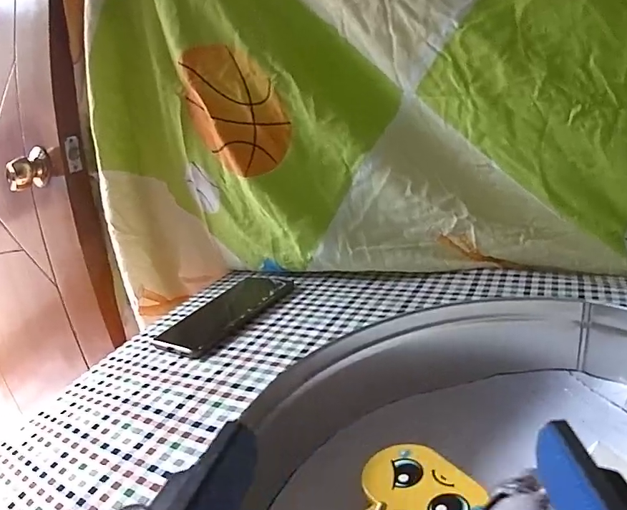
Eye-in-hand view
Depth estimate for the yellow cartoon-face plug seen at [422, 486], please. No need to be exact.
157 mm.
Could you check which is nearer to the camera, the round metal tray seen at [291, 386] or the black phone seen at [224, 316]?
The round metal tray.
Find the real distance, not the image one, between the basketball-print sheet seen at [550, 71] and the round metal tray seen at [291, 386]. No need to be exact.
344 mm.
